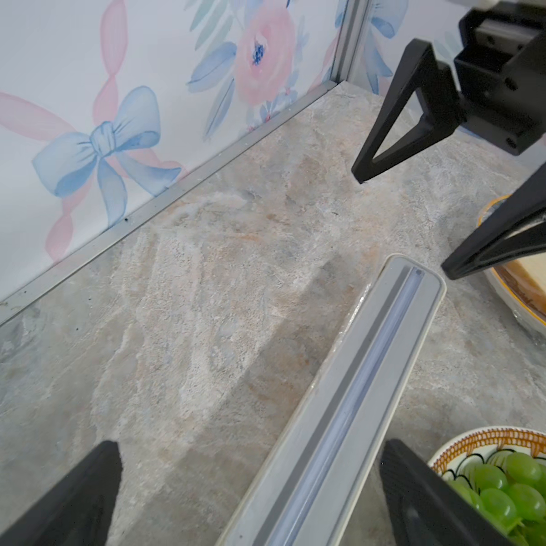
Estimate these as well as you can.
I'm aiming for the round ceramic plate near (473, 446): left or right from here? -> right
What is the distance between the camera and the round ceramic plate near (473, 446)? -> about 21.8 centimeters
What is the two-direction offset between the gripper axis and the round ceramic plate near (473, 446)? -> 15.7 centimeters to the right; 11.1 centimeters down
